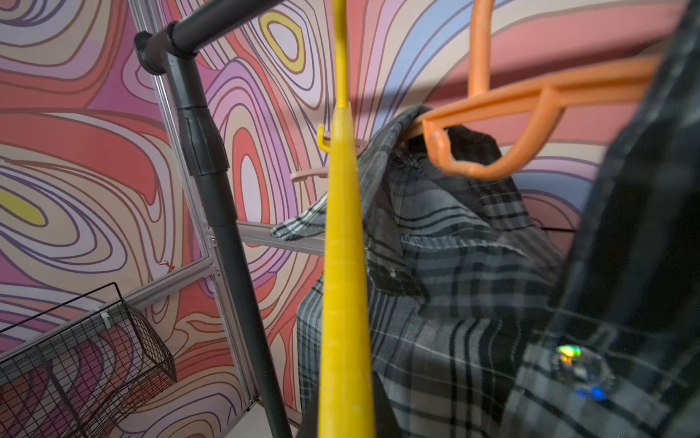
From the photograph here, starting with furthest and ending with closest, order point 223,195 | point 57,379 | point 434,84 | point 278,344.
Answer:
1. point 278,344
2. point 57,379
3. point 434,84
4. point 223,195

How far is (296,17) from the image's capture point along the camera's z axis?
1.376 ft

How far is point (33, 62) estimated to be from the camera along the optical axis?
42.8 centimetres

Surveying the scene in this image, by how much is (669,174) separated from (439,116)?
0.265 ft

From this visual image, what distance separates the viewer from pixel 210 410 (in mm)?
691

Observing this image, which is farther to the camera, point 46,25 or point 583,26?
point 46,25

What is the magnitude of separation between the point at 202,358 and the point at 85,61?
0.59 meters

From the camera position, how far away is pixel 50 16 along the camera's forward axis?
1.449ft

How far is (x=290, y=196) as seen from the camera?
52.8cm

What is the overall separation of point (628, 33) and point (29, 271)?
787 millimetres

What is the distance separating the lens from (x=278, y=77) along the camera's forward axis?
46.4 centimetres

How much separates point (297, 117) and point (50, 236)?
428mm

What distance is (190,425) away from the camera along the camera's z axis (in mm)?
654

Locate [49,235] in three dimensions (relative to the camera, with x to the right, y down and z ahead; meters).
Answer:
(-0.474, 0.025, 0.449)

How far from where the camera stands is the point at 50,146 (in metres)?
0.45

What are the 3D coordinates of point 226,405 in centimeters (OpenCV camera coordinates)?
(-32.0, 45.2, 72.5)

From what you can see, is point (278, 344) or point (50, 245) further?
point (278, 344)

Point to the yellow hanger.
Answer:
(346,301)
